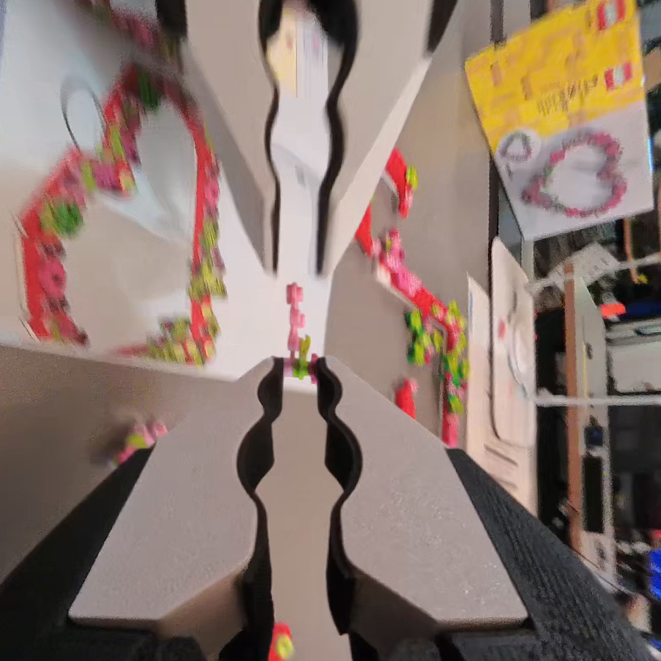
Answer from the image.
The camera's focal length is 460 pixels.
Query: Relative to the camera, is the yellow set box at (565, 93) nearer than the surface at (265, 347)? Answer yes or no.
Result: no
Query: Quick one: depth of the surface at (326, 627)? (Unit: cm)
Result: 22.4 cm
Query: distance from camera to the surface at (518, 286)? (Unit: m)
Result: 0.604 m
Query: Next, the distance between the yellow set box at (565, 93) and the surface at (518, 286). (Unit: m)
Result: 0.200 m
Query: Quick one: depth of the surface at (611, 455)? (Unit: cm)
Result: 245.2 cm
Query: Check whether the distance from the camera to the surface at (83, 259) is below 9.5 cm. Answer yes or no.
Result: no
